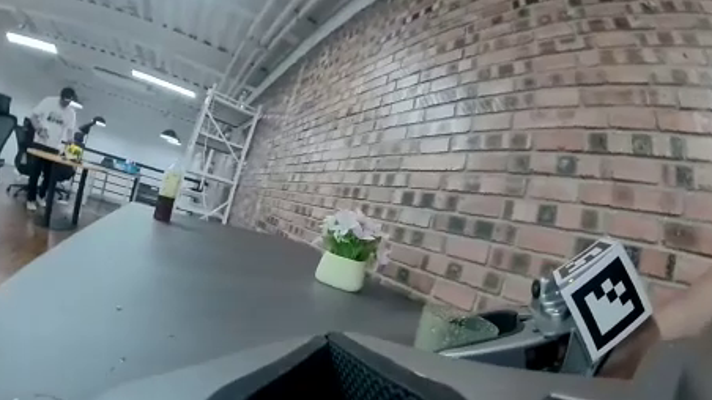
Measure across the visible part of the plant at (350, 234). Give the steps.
Physical size ≈ 14.6 cm
Edges: (323, 231), (381, 239)
Apparent size = sqrt((381 - 323)^2 + (239 - 231)^2) = 59 px
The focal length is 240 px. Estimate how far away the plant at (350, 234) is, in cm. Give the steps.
Distance from the camera = focal length * physical size / apparent size = 240 * 14.6 / 59 = 59.4 cm
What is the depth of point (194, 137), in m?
2.365
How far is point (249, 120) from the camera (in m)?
2.982
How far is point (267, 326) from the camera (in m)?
0.295
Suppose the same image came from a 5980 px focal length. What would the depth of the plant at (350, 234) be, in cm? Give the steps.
Distance from the camera = focal length * physical size / apparent size = 5980 * 14.6 / 59 = 1479.8 cm
